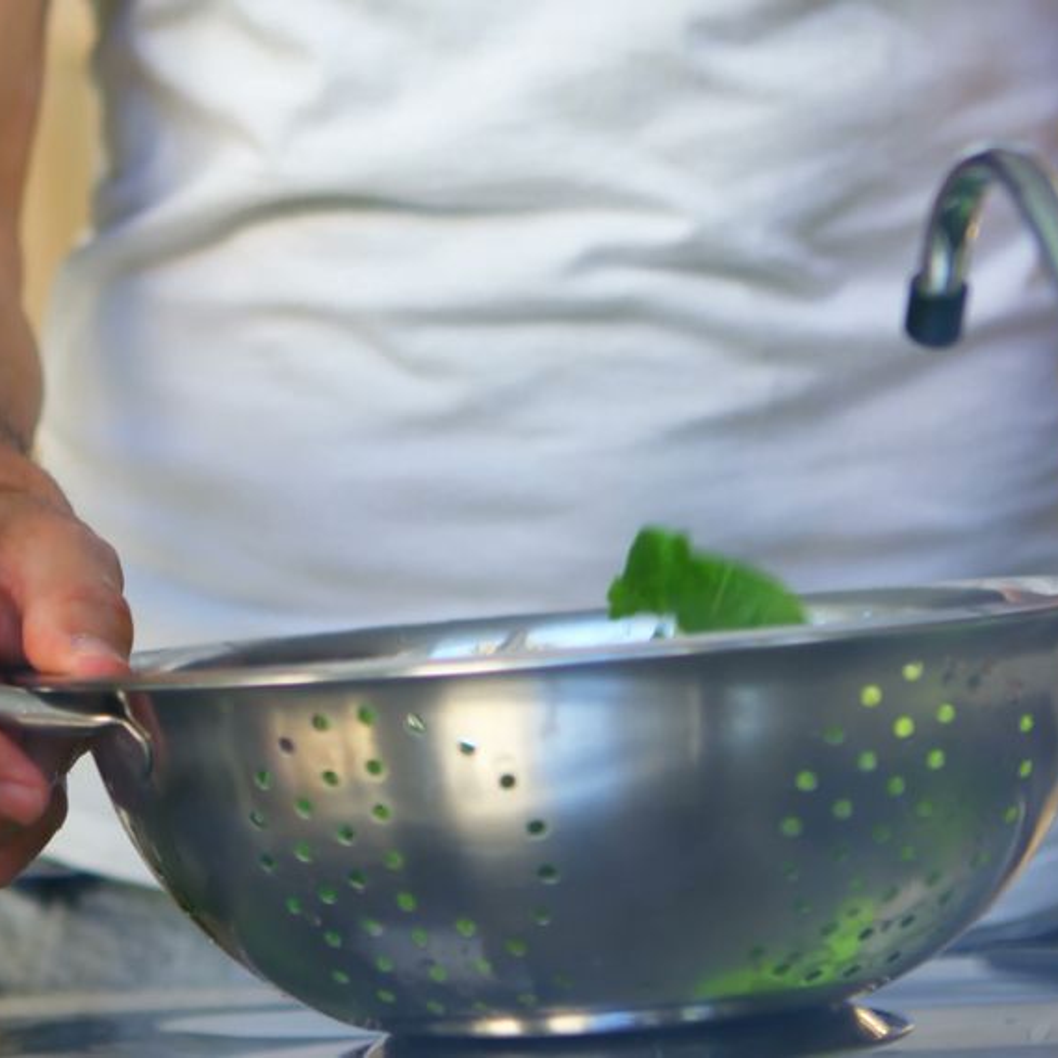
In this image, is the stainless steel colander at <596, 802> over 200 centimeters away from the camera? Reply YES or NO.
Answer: NO.
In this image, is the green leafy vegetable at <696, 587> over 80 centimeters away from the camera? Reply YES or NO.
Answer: YES.
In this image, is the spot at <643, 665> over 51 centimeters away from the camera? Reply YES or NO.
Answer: YES.
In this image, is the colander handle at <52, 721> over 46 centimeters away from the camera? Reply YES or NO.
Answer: YES.
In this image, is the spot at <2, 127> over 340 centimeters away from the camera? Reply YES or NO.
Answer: NO.
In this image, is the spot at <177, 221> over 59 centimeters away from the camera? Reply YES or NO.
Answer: YES.
